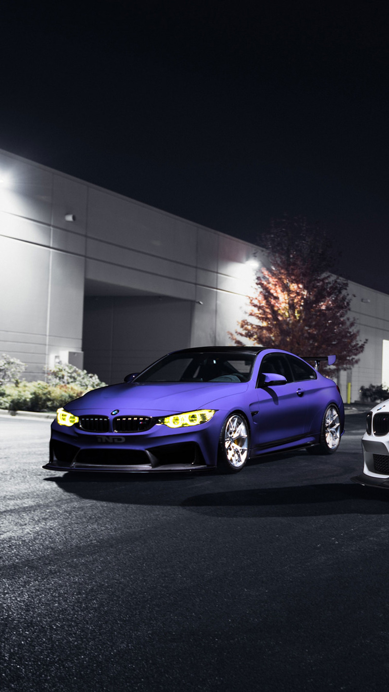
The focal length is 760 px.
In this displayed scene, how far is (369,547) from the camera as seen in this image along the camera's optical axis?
530 cm

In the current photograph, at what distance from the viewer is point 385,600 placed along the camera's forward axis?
412 cm

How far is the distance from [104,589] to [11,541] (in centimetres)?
132

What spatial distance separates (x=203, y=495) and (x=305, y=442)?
10.0 feet

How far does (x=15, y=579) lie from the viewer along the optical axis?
441 cm

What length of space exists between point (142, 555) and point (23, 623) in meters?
1.43

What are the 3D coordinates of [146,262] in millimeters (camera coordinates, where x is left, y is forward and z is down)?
(1932, 30562, -3378)

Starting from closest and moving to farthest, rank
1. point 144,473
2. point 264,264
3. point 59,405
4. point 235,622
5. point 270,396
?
point 235,622, point 144,473, point 270,396, point 59,405, point 264,264

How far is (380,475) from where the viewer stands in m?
6.50

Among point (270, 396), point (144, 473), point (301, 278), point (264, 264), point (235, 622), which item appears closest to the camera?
point (235, 622)

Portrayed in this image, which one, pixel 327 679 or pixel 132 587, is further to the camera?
pixel 132 587

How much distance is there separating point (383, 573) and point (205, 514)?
2.03m

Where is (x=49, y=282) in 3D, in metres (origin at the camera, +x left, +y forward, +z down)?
(5.04, 26.25, -2.20)

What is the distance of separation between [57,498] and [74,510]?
2.12ft

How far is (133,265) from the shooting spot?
2992 centimetres

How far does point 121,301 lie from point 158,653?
104ft

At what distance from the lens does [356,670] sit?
124 inches

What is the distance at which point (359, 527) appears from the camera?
5922 mm

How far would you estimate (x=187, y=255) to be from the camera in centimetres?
3266

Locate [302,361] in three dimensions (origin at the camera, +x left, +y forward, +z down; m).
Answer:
(-1.53, 10.66, 0.22)

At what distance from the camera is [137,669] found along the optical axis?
3.13m

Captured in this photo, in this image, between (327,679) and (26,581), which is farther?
(26,581)

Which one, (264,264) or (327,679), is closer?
(327,679)
